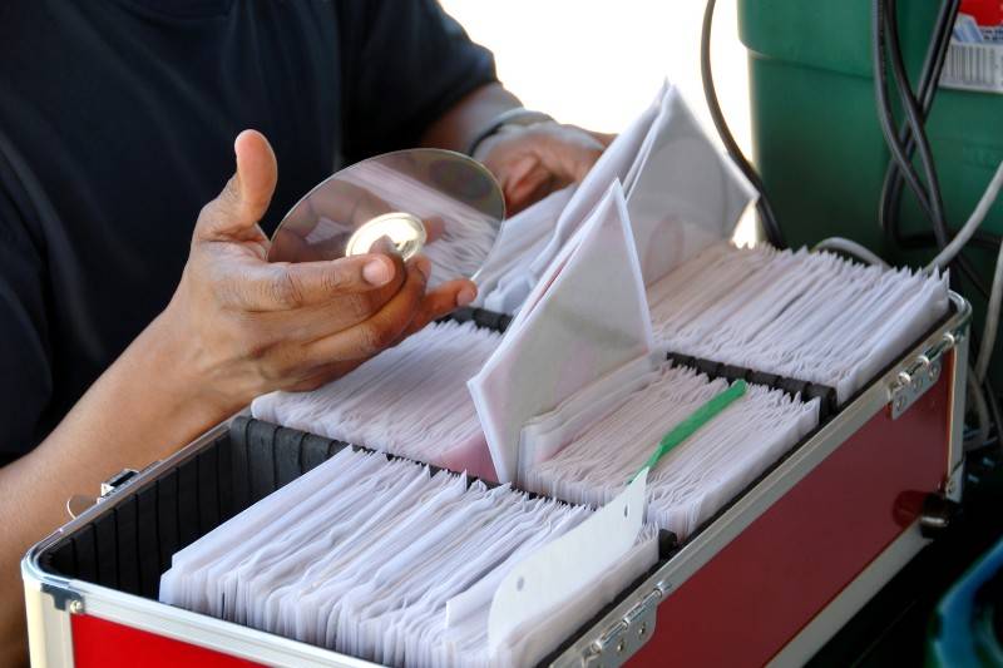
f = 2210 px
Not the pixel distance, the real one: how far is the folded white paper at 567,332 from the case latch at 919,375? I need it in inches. 8.0 inches
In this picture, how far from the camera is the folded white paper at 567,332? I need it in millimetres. 999 millimetres
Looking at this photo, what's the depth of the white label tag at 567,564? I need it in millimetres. 856 millimetres
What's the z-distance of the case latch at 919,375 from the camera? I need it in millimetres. 1095 millimetres
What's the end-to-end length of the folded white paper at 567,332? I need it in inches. 5.3 inches
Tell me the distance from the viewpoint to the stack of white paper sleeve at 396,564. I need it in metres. 0.899 metres
